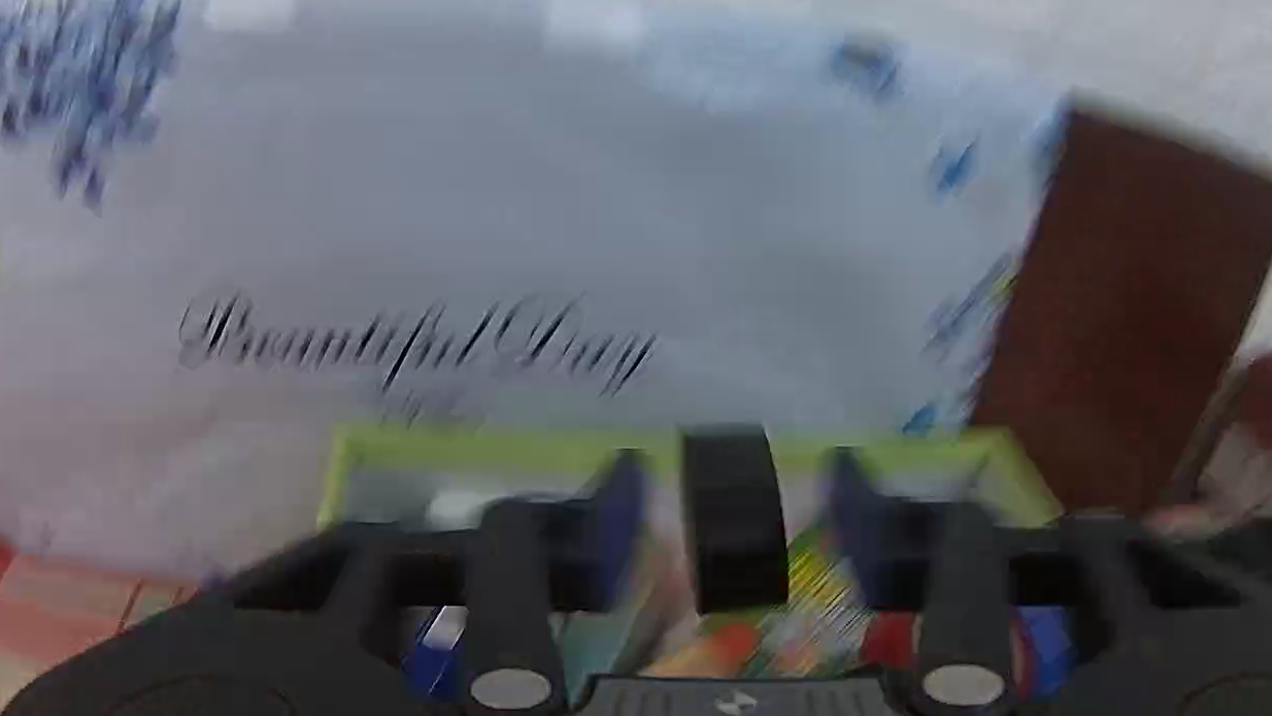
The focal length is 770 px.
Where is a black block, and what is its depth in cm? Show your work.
Position in the image: (736, 518)
Opposite edges: (685, 523), (783, 513)
Apparent size = sqrt((783 - 685)^2 + (523 - 513)^2) = 99 px
Physical size ≈ 1.7 cm
Distance from the camera = focal length * physical size / apparent size = 770 * 1.7 / 99 = 13.2 cm
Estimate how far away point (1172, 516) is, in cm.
44.9
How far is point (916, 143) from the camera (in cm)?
27.1
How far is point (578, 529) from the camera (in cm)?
9.6
